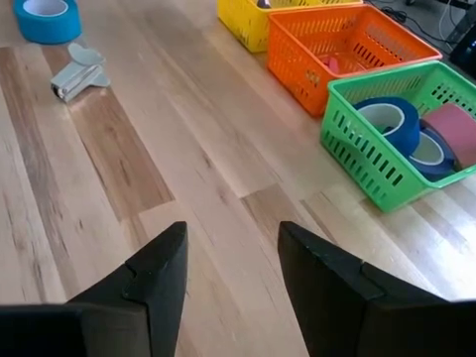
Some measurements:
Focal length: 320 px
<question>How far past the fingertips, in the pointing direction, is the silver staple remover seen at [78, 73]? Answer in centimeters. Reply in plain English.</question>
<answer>Depth-wise, along the approach, the silver staple remover seen at [78, 73] lies in front of the fingers by 19.2 centimeters.</answer>
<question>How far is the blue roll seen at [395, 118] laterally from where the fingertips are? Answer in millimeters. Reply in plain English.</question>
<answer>Centering the tool tip on the blue roll seen at [395, 118] calls for a sideways translation of 147 millimeters right.</answer>
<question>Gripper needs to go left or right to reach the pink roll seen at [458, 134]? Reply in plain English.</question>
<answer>Aligning the TCP with the pink roll seen at [458, 134] requires a shift to the right.</answer>
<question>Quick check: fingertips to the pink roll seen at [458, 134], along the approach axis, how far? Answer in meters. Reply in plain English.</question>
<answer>In the pointing direction, the distance still to close between the jaws and the pink roll seen at [458, 134] is 0.159 meters.</answer>
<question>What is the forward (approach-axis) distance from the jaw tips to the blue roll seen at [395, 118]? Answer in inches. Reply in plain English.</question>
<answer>Projected onto the approach axis, the distance from the fingertips to the blue roll seen at [395, 118] comes to 6.9 inches.</answer>
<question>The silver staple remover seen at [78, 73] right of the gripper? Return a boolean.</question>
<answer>False</answer>
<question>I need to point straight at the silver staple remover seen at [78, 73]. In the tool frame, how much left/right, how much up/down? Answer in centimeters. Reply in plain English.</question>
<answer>To center the silver staple remover seen at [78, 73] on the tool axis, the gripper moves 12.3 centimeters left and 4.3 centimeters up.</answer>
